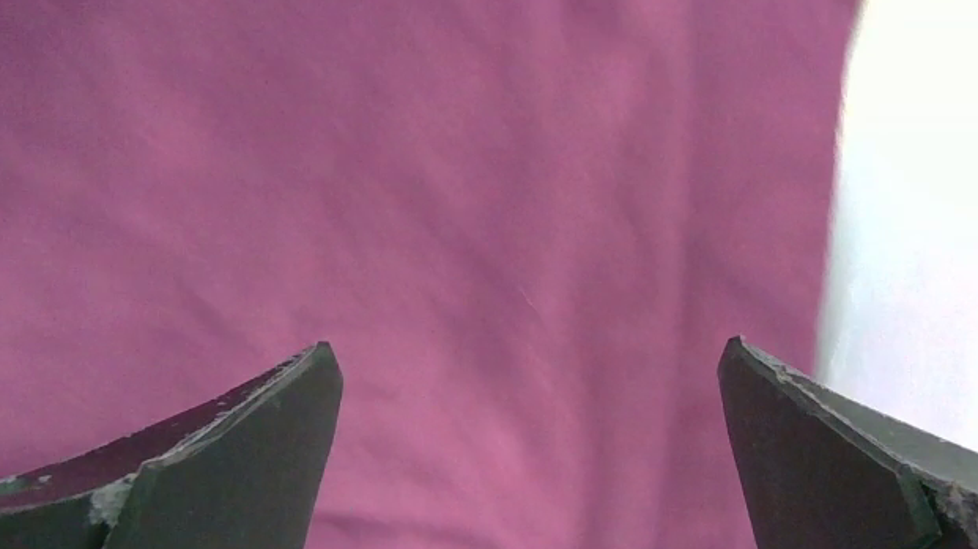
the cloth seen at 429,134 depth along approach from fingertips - 0.14 meters.
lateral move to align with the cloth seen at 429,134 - 0.04 meters left.
